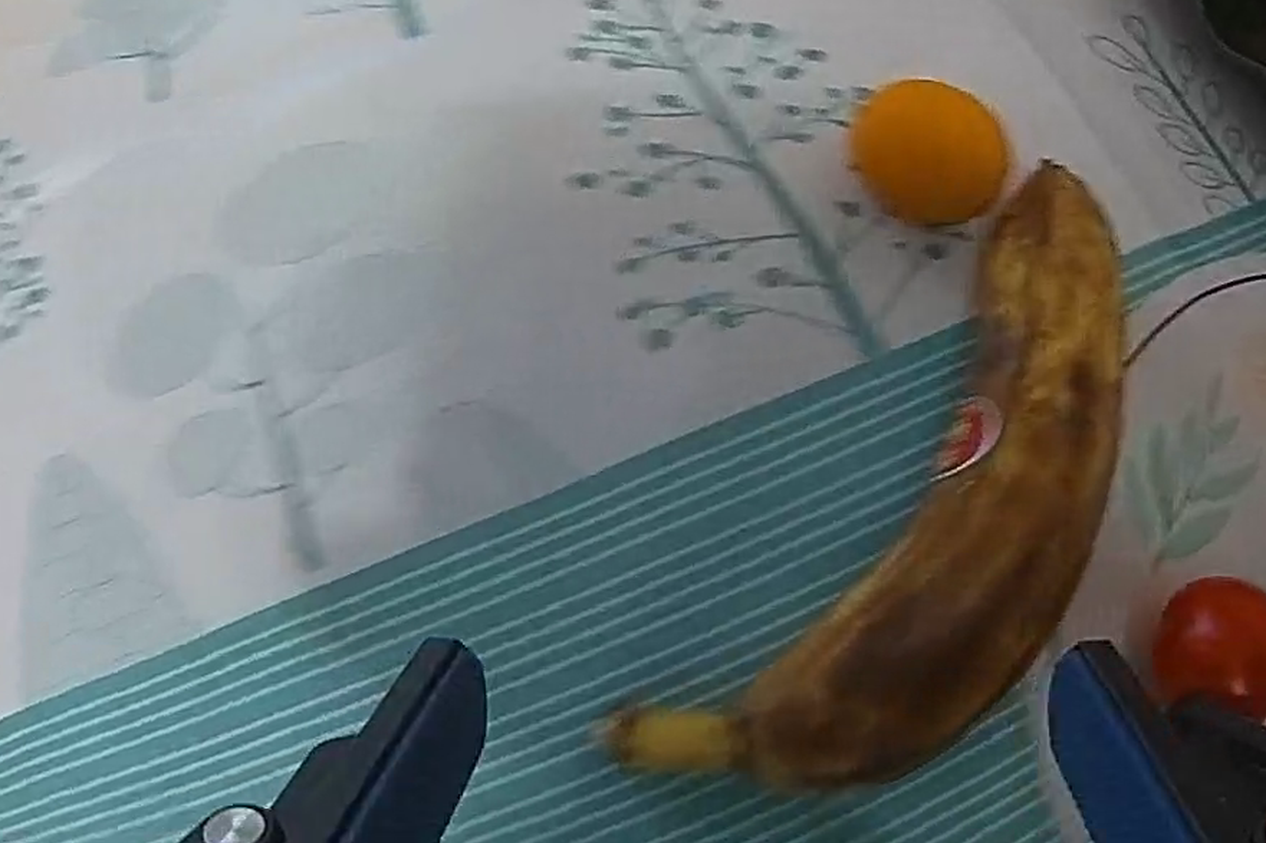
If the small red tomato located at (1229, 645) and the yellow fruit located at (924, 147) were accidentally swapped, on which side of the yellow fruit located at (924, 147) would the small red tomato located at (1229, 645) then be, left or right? left
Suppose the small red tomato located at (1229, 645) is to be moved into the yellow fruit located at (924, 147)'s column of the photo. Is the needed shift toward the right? no
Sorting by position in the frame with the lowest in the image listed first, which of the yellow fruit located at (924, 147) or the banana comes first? the banana
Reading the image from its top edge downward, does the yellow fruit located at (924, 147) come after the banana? no
